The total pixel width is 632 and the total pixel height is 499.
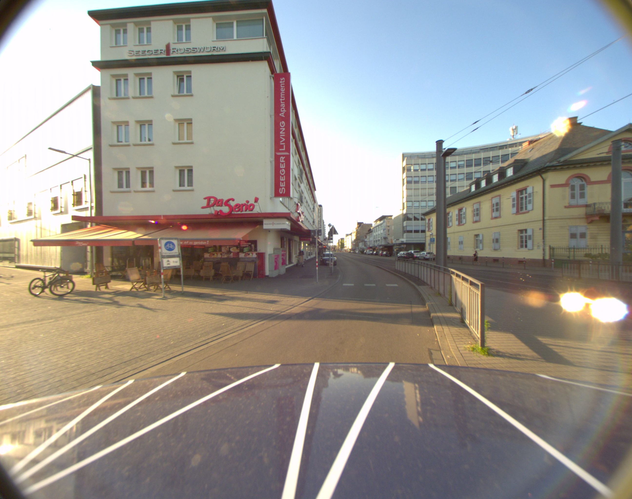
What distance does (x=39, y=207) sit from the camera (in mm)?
18331

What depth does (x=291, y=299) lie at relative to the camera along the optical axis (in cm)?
798

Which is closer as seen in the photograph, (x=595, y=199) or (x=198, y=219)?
(x=198, y=219)

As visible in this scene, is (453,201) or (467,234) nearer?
(467,234)

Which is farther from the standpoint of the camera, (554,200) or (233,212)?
(554,200)

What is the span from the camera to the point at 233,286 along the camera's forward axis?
1079 centimetres

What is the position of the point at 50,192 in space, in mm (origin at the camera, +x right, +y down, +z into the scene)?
(-20187, -4527, 16791)

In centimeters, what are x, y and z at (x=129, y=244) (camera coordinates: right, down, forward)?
(-839, -35, 989)

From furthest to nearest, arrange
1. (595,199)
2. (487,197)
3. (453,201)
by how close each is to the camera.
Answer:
(453,201), (487,197), (595,199)

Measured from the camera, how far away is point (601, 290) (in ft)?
29.2

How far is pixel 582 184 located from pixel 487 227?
9.17 metres

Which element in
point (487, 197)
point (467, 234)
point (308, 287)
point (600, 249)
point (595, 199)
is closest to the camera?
point (308, 287)

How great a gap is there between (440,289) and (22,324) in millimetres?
11379

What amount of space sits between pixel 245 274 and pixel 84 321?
639 cm

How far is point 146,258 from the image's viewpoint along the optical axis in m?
13.6

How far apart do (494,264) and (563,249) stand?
213 inches

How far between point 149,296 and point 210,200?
5.16 m

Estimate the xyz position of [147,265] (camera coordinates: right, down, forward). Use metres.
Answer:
(-10.49, 0.86, 13.68)

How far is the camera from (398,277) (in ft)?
45.0

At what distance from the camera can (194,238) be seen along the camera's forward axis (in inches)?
401

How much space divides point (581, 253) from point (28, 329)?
32561mm

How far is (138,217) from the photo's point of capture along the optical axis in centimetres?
1337

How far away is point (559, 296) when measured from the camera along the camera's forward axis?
763cm
